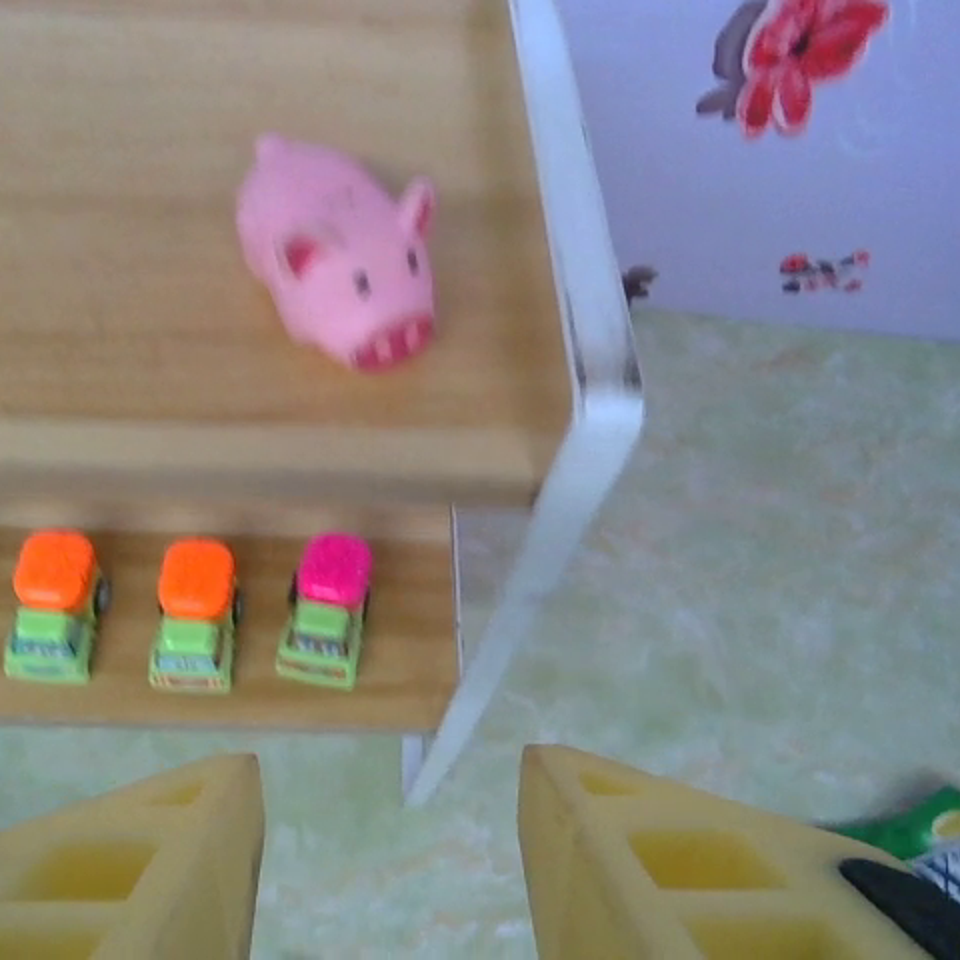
the pink pig at (337,273) width across (mm): 41
farther from viewpoint the pink pig at (337,273) vs the shelf at (35,241): shelf
